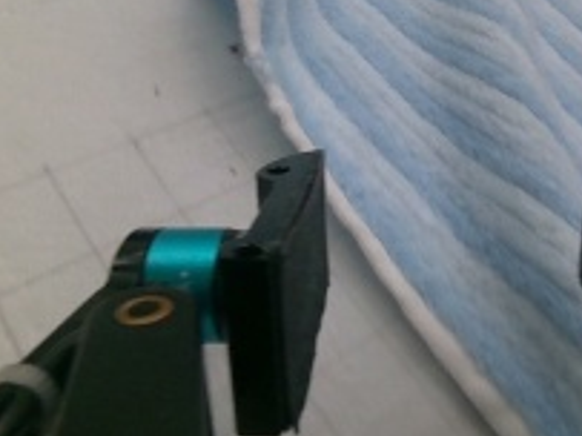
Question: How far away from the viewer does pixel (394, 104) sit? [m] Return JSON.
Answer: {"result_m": 0.170}

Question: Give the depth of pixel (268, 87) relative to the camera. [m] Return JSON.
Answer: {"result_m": 0.165}

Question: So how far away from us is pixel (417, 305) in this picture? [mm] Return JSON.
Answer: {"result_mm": 138}

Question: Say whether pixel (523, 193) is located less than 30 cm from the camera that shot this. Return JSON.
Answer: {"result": true}

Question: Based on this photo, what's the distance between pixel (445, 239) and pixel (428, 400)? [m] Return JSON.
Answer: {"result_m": 0.039}

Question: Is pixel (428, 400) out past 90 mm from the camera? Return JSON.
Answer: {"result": true}

